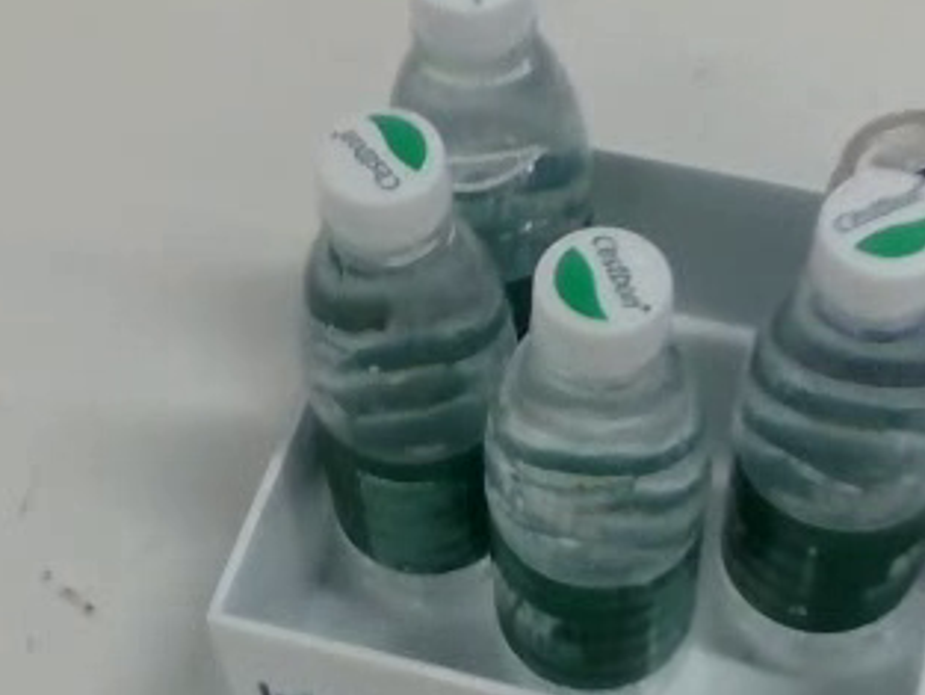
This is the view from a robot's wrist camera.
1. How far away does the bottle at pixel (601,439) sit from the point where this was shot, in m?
Somewhere near 0.428 m.
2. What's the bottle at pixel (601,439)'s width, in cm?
Maybe 5.6 cm.
